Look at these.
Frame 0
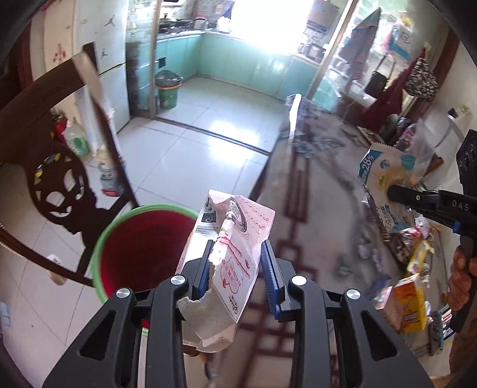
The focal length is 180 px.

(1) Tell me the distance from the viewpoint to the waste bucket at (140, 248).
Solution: 38 centimetres.
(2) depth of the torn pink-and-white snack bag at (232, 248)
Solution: 11 centimetres.
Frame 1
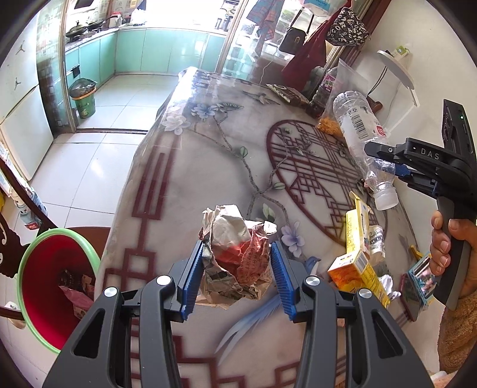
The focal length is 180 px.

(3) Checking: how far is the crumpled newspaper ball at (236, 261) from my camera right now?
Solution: 10 centimetres.
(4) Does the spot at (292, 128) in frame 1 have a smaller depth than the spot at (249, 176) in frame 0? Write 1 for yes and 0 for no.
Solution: 1
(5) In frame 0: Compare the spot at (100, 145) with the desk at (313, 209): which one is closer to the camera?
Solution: The desk at (313, 209).
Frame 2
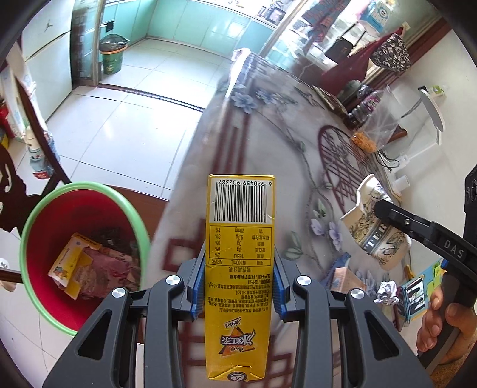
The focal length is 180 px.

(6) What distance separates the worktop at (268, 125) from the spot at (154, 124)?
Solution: 106 centimetres.
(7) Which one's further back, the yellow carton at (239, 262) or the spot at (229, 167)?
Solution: The spot at (229, 167).
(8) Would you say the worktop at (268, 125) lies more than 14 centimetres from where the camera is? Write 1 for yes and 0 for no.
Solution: 1
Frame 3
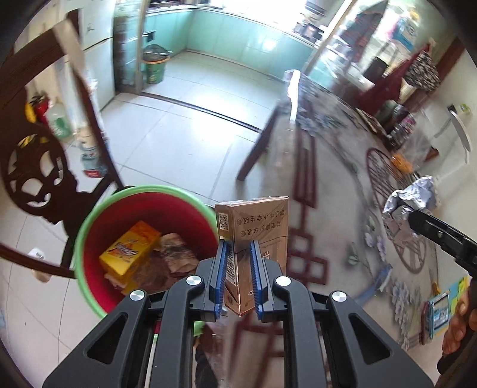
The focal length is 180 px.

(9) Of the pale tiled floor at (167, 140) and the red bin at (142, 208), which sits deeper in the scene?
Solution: The pale tiled floor.
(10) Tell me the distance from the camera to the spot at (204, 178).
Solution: 109 centimetres.
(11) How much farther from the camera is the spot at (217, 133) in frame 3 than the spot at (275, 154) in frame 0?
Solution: 89 centimetres.
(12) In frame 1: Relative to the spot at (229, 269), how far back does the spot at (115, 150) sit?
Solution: 101 centimetres.
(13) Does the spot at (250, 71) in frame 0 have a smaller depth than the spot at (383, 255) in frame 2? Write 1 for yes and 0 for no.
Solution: 0
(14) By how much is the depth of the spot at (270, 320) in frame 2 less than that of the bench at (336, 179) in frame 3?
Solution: 22 centimetres.
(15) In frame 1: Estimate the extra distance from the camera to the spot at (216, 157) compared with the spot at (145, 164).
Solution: 5 centimetres.
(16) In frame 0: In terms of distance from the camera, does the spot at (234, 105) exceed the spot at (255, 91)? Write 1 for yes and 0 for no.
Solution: 0
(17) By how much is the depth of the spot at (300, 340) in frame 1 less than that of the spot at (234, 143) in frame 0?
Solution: 133 centimetres.
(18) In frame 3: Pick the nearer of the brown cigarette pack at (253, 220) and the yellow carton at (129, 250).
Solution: The brown cigarette pack.
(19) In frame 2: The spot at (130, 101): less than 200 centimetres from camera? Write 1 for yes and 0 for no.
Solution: 1
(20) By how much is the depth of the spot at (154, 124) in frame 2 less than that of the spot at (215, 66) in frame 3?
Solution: 77 centimetres.
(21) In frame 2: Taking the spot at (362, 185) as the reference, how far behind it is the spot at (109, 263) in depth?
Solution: 16 centimetres.
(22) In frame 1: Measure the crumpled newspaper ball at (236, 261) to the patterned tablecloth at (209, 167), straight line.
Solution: 22 centimetres.
